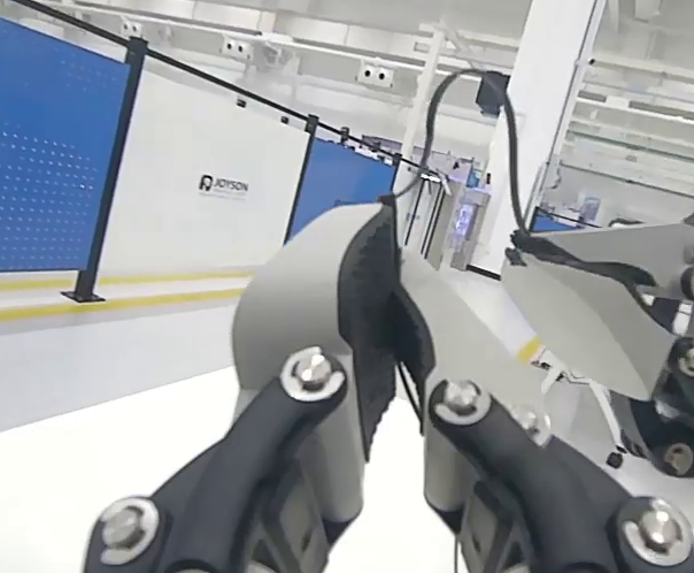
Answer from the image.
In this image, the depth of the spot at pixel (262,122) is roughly 310 centimeters.
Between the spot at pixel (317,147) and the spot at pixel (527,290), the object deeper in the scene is the spot at pixel (317,147).
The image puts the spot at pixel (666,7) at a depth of 497 centimeters.
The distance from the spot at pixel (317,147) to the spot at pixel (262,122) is 58 centimeters.
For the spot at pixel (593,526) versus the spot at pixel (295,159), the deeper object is the spot at pixel (295,159).
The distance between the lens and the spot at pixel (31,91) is 200 centimeters.
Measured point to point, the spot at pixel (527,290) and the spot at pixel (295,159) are 342 centimeters apart.
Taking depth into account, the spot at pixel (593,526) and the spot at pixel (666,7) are 643 centimeters apart.
